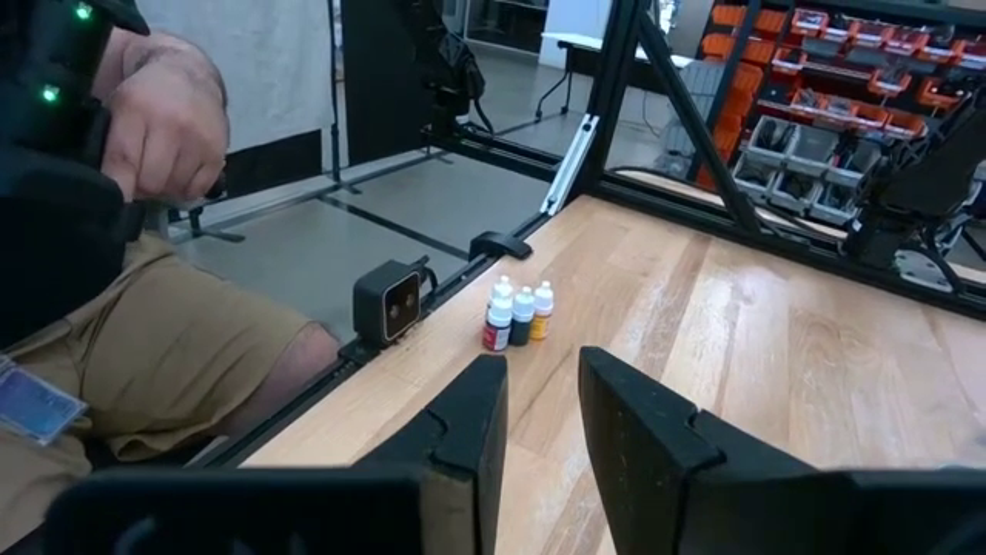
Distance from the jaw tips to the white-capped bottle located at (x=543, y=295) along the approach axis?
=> Looks like 26.1 cm.
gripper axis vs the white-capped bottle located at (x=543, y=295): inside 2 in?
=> no
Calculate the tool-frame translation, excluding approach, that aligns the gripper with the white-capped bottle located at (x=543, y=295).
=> Go 2.6 cm right and 9.2 cm down.
